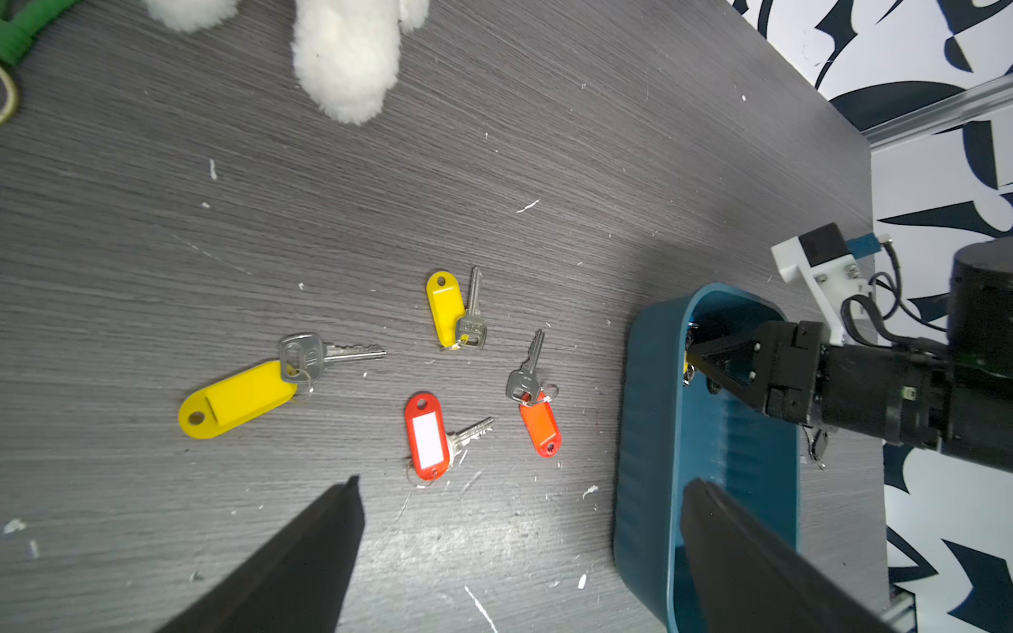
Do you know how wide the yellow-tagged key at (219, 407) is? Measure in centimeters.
Approx. 2.2 centimeters.
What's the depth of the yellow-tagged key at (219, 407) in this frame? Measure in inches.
Approx. 6.8 inches.
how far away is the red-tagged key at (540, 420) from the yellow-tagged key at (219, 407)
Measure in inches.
Approx. 7.4 inches.
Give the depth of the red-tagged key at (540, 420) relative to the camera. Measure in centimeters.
Approx. 25.9 centimeters.
